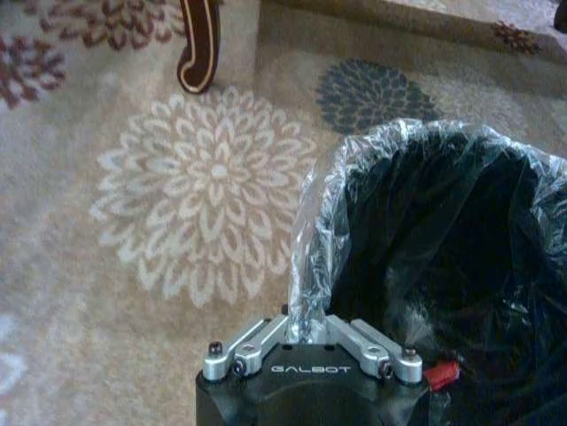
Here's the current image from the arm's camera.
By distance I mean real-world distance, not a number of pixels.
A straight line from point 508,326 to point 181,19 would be 91.2 centimeters long.
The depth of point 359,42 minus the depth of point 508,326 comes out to 69.7 centimeters.
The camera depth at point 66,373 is 37.2 centimeters.
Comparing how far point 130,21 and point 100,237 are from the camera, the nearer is point 100,237.
